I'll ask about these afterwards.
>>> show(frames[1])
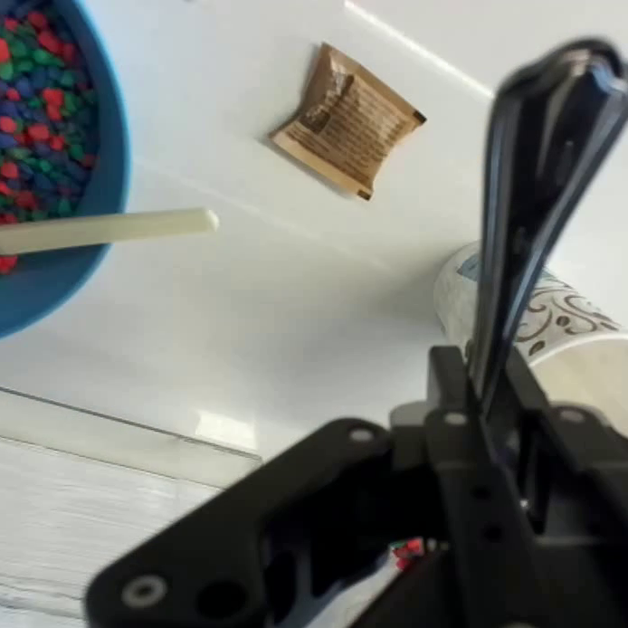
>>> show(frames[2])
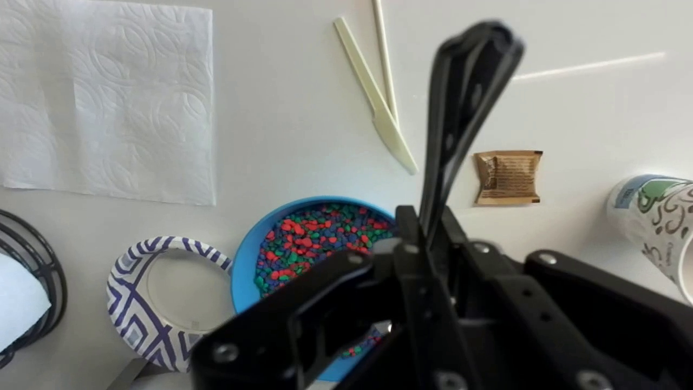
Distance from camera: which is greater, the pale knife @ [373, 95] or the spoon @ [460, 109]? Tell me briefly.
It's the pale knife.

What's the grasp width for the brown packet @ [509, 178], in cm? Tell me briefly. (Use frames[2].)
4.8 centimeters

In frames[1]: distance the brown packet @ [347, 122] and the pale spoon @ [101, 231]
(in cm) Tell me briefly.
Close to 12.2 centimeters.

